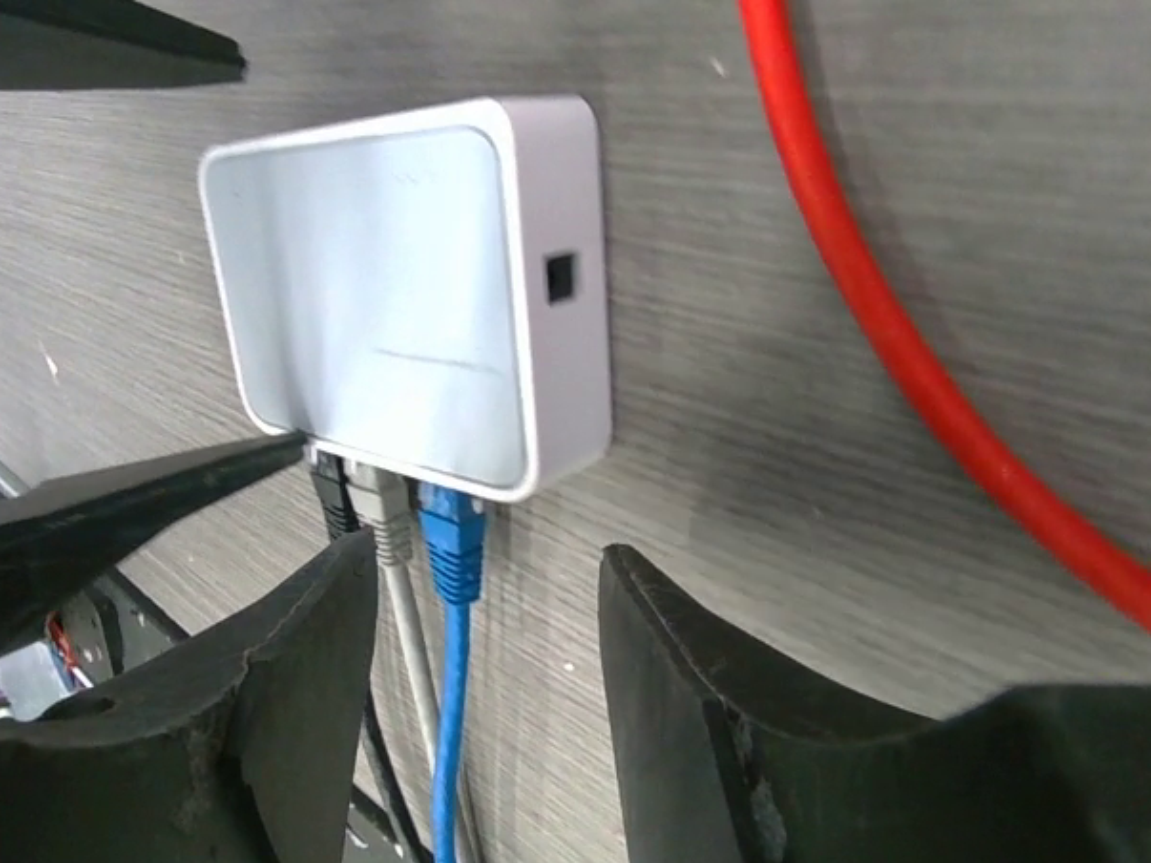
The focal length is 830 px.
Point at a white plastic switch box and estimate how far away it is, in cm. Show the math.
Pixel: (409, 224)
Edge pixels: (390, 115), (457, 487)
Apparent size = √((457 − 390)² + (487 − 115)²) = 378 px
Physical size ≈ 6.9 cm
Depth = focal length × physical size / apparent size = 830 × 6.9 / 378 = 15.2 cm
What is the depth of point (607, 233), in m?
0.146
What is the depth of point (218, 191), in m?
0.189
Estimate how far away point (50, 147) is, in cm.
31.0
